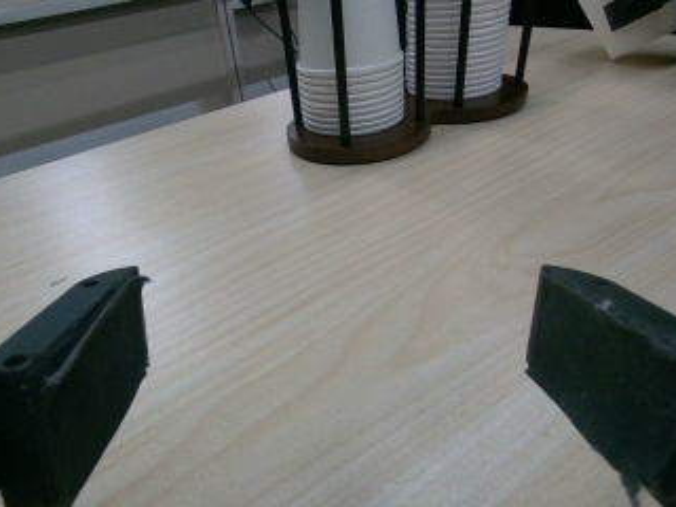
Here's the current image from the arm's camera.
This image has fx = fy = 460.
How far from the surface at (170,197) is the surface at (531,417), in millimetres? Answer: roughly 240 millimetres
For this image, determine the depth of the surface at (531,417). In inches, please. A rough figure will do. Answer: roughly 6 inches
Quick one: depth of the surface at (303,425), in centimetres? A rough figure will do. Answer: roughly 15 centimetres
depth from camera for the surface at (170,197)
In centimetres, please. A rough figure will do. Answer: roughly 29 centimetres
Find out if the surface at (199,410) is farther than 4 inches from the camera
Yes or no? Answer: yes
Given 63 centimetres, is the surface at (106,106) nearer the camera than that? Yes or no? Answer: no
